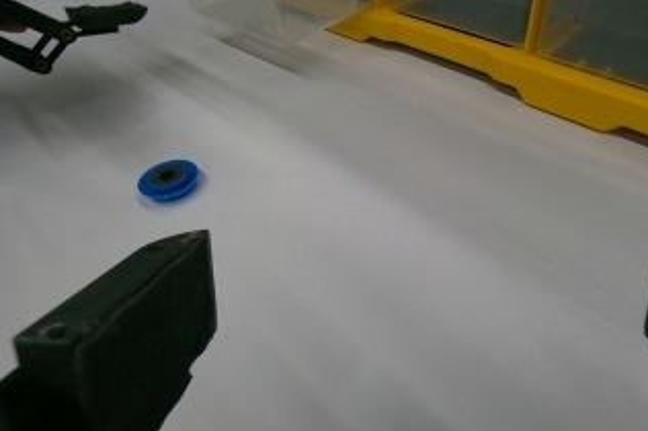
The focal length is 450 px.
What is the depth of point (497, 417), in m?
0.142
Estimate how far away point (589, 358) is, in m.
0.154
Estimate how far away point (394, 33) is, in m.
0.316
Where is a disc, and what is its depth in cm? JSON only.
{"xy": [169, 181], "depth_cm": 21.9}
